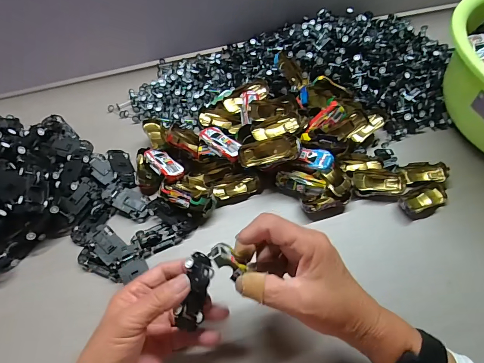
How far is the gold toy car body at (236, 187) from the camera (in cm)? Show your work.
Edge pixels: (212, 192), (260, 183)
True size ≈ 6.5 cm
Size in the image = √((260 - 212)² + (192 - 183)²) = 49 px
Focal length ≈ 320 px
Depth = focal length · true size / size in the image = 320 · 6.5 / 49 = 42.4 cm
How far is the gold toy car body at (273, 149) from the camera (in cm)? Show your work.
Edge pixels: (238, 159), (300, 146)
True size ≈ 7.9 cm
Size in the image = √((300 - 238)² + (159 - 146)²) = 63 px
Depth = focal length · true size / size in the image = 320 · 7.9 / 63 = 40.1 cm
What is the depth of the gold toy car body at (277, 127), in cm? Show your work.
Edge pixels: (250, 132), (304, 119)
True size ≈ 7.3 cm
Size in the image = √((304 - 250)² + (132 - 119)²) = 56 px
Depth = focal length · true size / size in the image = 320 · 7.3 / 56 = 41.7 cm
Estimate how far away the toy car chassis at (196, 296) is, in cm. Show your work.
Edge pixels: (202, 253), (186, 330)
True size ≈ 7.0 cm
Size in the image = √((202 - 186)² + (330 - 253)²) = 79 px
Depth = focal length · true size / size in the image = 320 · 7.0 / 79 = 28.4 cm
